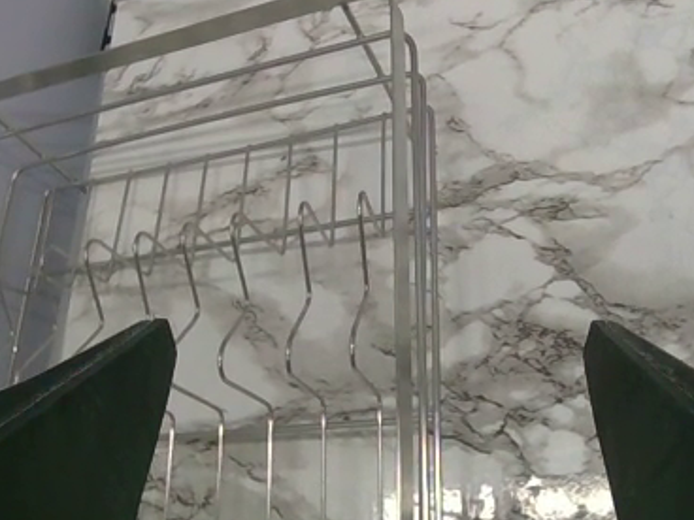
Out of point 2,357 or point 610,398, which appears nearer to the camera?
point 610,398

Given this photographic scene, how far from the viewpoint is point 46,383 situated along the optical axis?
0.374 ft

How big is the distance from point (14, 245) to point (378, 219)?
0.790 feet

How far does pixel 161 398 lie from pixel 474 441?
0.241 metres

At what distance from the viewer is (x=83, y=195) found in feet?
1.647

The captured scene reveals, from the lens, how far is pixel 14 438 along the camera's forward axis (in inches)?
3.76

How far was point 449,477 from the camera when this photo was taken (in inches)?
14.13

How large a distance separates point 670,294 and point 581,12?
18.2 centimetres

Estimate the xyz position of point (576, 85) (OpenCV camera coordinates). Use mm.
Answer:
(131, -100, 410)

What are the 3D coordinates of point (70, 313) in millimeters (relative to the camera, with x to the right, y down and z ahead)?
(-170, 33, 472)

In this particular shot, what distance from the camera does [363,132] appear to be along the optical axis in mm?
446

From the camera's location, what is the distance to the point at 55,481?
10.6 centimetres

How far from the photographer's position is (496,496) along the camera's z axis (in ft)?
1.141

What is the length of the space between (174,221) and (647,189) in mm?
282

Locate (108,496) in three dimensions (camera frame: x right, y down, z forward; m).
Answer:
(-0.039, 0.038, 0.124)

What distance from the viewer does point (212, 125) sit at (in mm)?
489

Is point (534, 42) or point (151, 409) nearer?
point (151, 409)

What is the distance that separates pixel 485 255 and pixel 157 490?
218 millimetres

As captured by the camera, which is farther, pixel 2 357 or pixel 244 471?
pixel 2 357

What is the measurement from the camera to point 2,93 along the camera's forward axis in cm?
44.4

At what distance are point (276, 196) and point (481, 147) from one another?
127 mm

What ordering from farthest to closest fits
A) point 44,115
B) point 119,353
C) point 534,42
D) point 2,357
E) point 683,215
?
point 44,115 > point 2,357 > point 534,42 > point 683,215 > point 119,353

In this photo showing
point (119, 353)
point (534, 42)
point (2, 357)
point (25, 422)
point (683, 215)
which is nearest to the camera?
point (25, 422)
